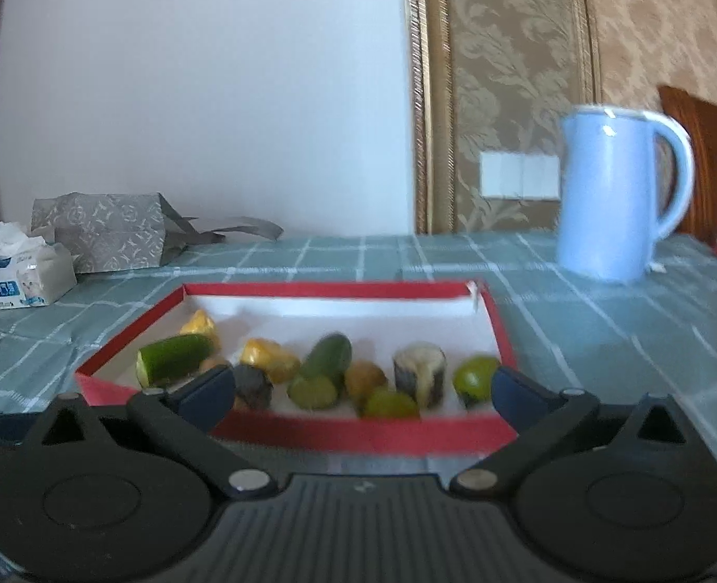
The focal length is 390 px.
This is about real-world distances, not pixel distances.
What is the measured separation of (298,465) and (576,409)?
0.575ft

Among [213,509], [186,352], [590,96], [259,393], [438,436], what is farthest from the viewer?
[590,96]

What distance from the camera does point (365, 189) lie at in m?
0.80

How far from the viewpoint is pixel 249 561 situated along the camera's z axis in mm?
40

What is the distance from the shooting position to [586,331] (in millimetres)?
333

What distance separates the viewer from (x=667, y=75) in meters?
0.63

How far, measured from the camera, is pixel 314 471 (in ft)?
0.68

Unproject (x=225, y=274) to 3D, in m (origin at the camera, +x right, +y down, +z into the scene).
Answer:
(-0.185, -0.022, 0.521)

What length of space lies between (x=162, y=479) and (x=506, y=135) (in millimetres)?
770

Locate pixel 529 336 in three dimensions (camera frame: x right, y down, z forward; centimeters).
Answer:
(15.9, 4.3, 33.7)

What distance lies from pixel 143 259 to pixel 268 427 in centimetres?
44.6

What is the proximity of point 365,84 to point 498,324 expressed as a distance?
62.8 cm

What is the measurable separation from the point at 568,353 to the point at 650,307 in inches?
6.85

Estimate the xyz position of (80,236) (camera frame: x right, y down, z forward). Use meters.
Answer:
(-0.460, -0.085, 0.520)

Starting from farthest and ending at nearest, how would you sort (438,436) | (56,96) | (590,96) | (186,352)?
(56,96) → (590,96) → (186,352) → (438,436)

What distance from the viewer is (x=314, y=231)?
83.4 centimetres

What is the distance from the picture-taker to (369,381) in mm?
256

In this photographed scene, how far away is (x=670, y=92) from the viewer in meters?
0.62

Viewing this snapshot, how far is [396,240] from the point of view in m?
0.65

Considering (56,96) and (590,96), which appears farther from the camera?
(56,96)

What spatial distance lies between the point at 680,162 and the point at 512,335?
35.1 centimetres

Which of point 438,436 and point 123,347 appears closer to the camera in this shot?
point 438,436

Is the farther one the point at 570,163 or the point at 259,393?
the point at 570,163
